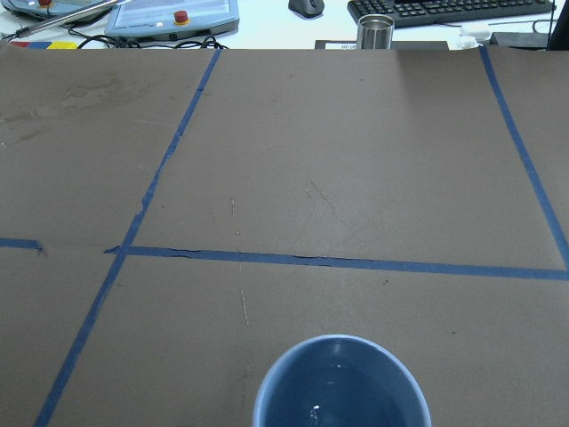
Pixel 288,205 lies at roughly 41.6 cm from the camera.
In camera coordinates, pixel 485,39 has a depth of 82.6 cm.
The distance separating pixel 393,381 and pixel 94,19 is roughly 108.5 cm.
